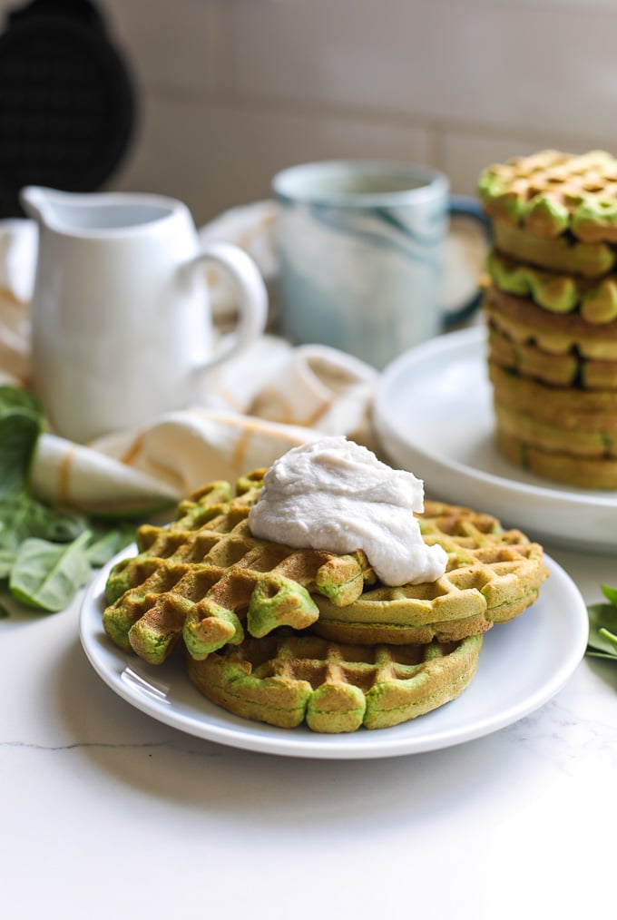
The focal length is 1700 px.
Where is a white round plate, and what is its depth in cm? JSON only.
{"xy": [470, 717], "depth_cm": 60.4}
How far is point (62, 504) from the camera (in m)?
0.78
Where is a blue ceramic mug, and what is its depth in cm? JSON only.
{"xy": [366, 254], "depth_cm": 88.0}
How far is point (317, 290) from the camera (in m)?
0.90
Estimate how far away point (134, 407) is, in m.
0.81
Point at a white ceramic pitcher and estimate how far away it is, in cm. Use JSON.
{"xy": [128, 309], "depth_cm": 78.7}
